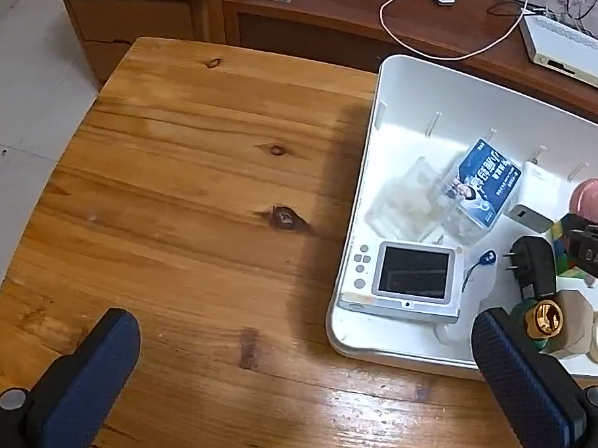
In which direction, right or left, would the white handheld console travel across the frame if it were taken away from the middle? right
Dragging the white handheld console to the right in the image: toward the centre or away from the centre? away from the centre
